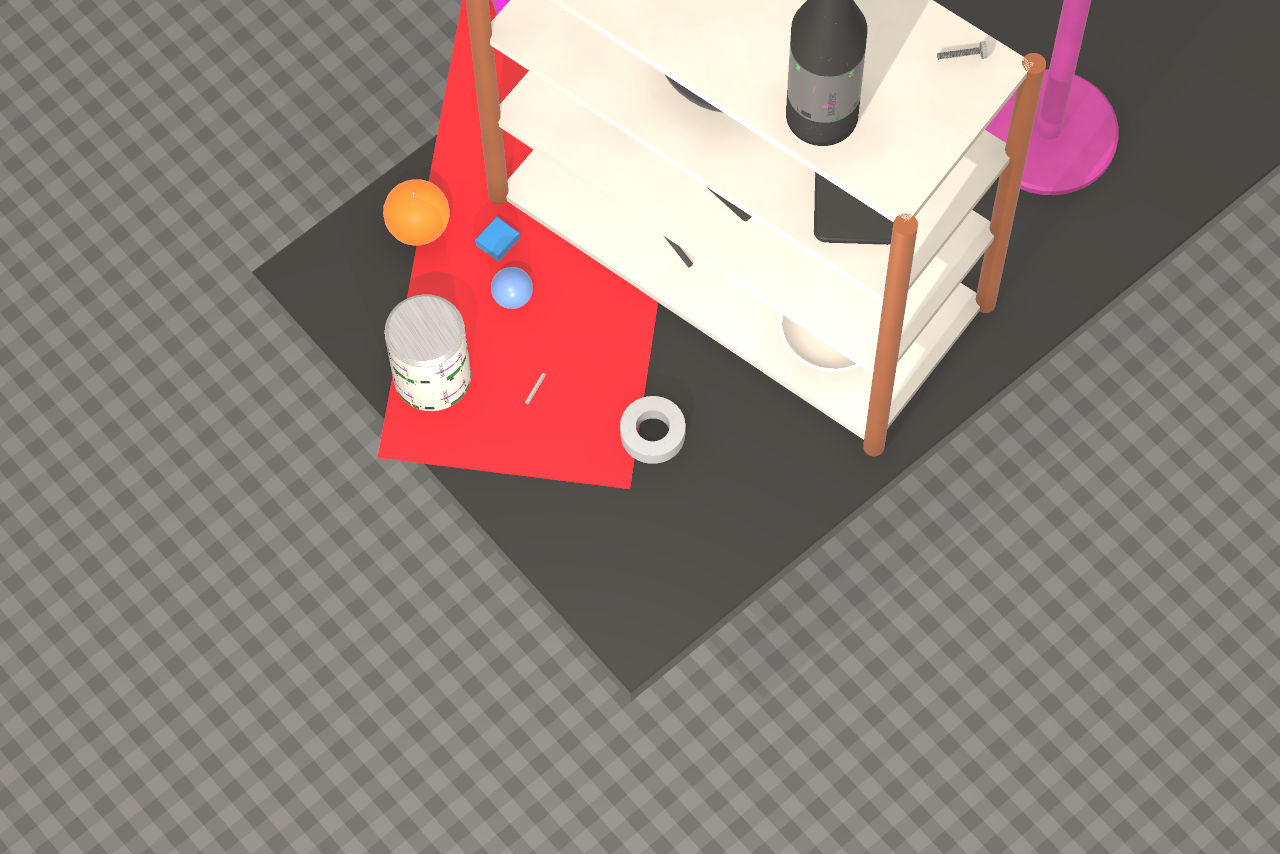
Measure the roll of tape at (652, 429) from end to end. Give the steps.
Physical span ≈ 6.6 cm
Edge pixels: (652, 396), (652, 463)
Span in pixels = 463 - 396 = 67 px
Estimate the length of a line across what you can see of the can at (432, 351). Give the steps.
Physical span ≈ 7.3 cm
Edge pixels: (389, 358), (467, 347)
Span in pixels = √((467 - 389)² + (358 - 347)²) = 79 px
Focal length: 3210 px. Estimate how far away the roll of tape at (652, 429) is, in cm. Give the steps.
Distance from the camera = focal length · physical span / span in pixels = 3210 · 6.6 / 67 = 316.2 cm
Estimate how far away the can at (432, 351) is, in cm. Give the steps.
Distance from the camera = focal length · physical span / span in pixels = 3210 · 7.3 / 79 = 296.6 cm
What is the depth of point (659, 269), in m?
3.099
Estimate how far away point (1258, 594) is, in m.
3.903
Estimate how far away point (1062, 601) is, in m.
3.902
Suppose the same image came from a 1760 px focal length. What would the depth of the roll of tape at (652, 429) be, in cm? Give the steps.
Distance from the camera = focal length · physical span / span in pixels = 1760 · 6.6 / 67 = 173.4 cm
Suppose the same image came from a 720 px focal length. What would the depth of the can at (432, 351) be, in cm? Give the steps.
Distance from the camera = focal length · physical span / span in pixels = 720 · 7.3 / 79 = 66.5 cm
